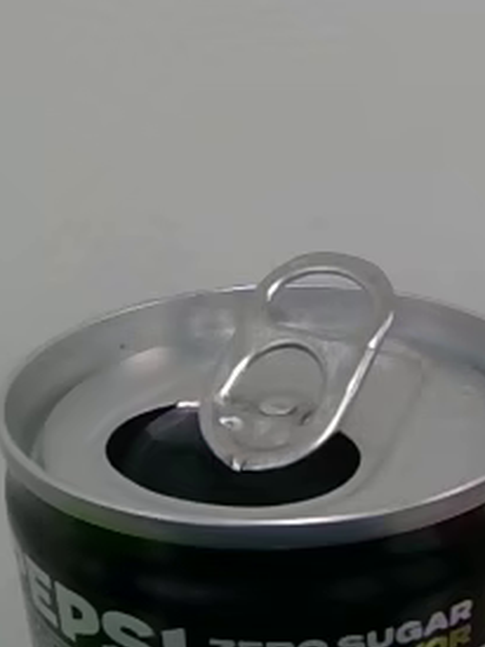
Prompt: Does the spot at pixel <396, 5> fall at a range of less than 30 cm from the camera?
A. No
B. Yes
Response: B

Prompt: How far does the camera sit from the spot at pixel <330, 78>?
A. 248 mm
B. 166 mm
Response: B

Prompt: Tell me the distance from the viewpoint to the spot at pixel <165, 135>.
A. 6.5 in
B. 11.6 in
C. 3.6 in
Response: A

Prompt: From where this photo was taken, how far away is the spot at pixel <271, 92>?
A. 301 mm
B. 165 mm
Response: B

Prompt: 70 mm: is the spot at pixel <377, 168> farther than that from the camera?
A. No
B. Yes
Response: B

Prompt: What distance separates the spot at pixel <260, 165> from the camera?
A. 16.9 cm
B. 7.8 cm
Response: A

